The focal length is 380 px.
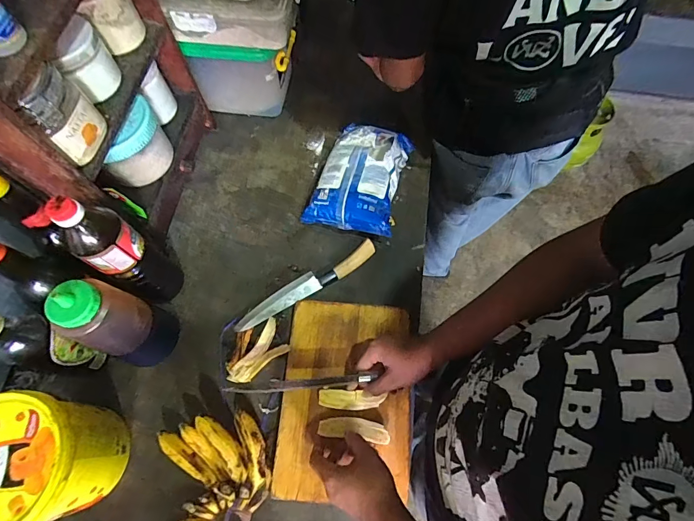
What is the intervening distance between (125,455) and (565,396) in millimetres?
617

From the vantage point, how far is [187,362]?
65.0cm

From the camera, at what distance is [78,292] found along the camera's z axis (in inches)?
18.58

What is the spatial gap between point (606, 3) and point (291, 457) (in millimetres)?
741

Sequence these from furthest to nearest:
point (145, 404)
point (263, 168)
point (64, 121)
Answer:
point (263, 168) > point (145, 404) > point (64, 121)

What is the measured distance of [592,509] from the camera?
220mm

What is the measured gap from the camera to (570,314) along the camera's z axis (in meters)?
0.344

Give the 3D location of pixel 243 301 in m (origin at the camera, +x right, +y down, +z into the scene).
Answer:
(-0.187, 0.074, 0.686)

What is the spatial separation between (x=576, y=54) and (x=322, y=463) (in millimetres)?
660

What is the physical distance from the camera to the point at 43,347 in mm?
521

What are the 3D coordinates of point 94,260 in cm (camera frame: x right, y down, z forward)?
(-34.1, 0.1, 51.6)

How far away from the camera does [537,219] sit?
169.2 centimetres

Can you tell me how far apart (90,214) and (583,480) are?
1.910 feet

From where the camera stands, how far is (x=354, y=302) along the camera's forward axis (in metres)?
0.658

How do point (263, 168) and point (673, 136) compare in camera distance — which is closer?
point (263, 168)

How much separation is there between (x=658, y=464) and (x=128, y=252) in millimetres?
599

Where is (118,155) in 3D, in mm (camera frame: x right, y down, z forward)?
(-342, -158, 573)

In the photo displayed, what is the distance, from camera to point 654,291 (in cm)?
24.0

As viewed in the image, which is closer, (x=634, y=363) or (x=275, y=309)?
(x=634, y=363)

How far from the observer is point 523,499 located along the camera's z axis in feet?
0.866

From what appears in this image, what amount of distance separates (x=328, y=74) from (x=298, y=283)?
1.912ft

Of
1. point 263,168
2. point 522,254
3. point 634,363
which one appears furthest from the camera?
point 522,254

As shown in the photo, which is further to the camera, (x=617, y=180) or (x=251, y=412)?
(x=617, y=180)
